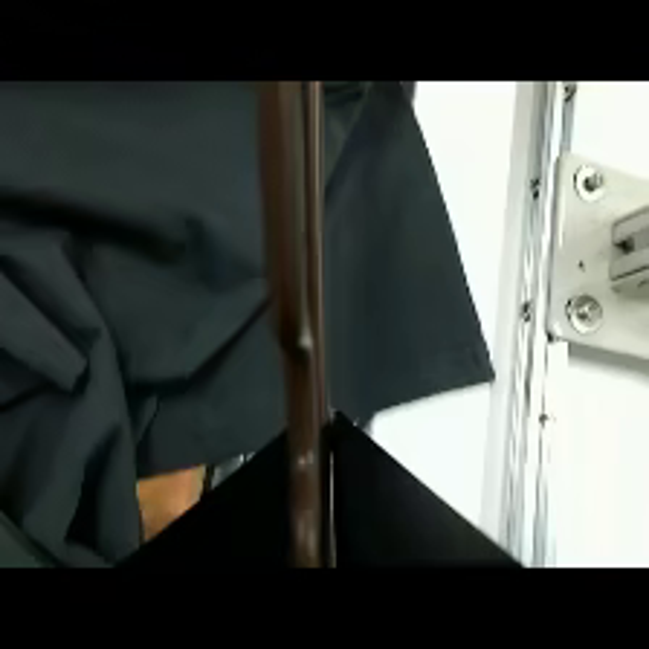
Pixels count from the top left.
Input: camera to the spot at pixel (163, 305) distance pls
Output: 29.6 cm
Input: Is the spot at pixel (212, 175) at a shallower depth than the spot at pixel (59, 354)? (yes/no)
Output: no
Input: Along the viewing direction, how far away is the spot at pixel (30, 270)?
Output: 27.1 cm
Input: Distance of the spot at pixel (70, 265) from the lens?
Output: 28.1 cm
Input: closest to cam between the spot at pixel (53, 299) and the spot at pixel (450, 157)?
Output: the spot at pixel (53, 299)
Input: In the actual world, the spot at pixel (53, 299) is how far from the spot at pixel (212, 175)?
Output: 8.9 cm
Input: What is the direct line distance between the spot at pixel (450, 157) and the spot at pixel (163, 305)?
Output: 16.7 cm
